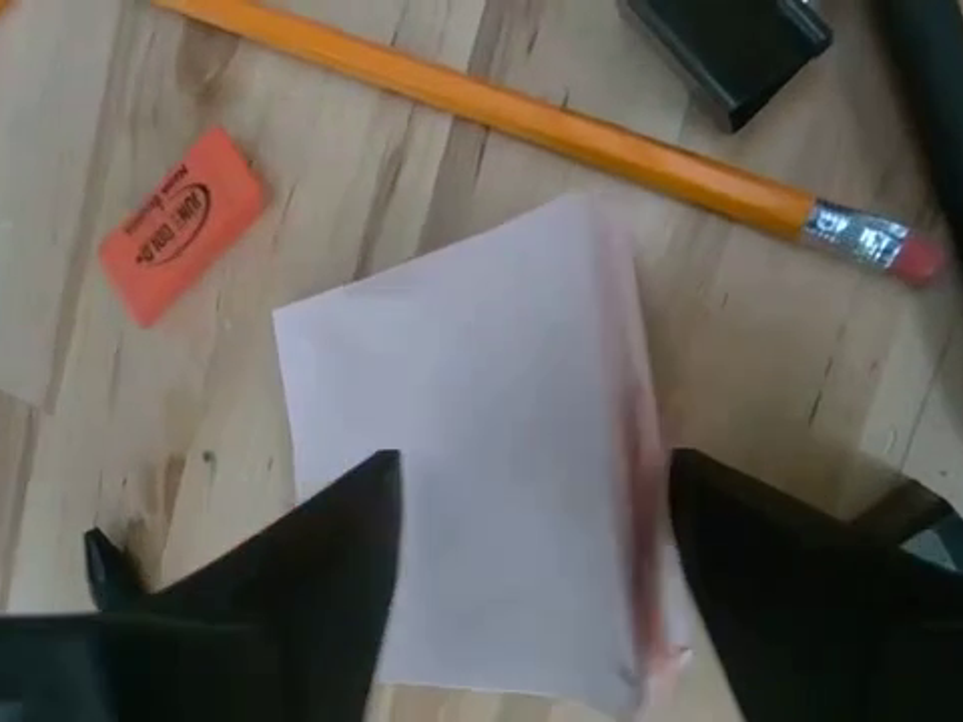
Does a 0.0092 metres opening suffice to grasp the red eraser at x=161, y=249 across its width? no
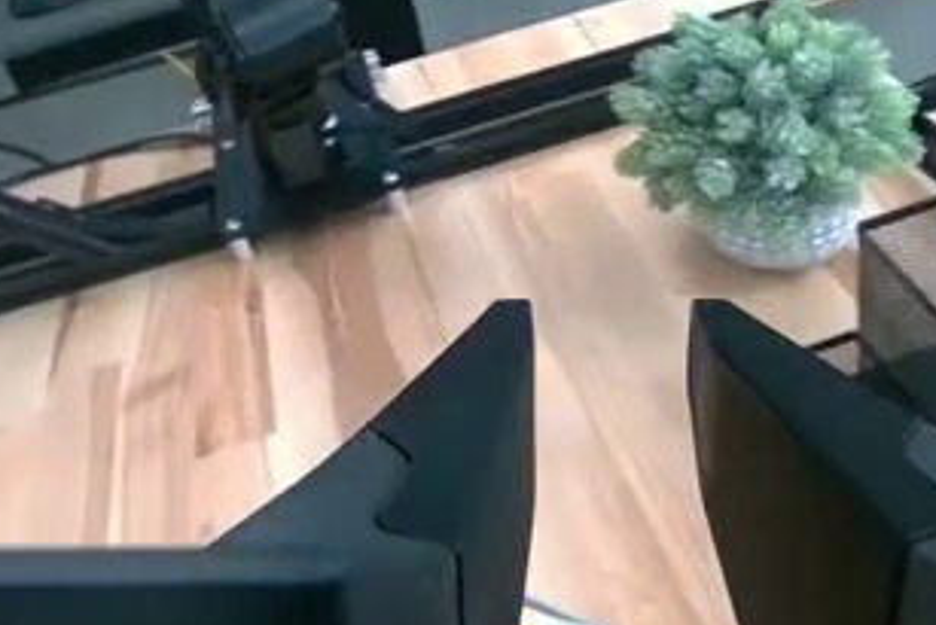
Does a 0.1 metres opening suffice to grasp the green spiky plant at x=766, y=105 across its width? no
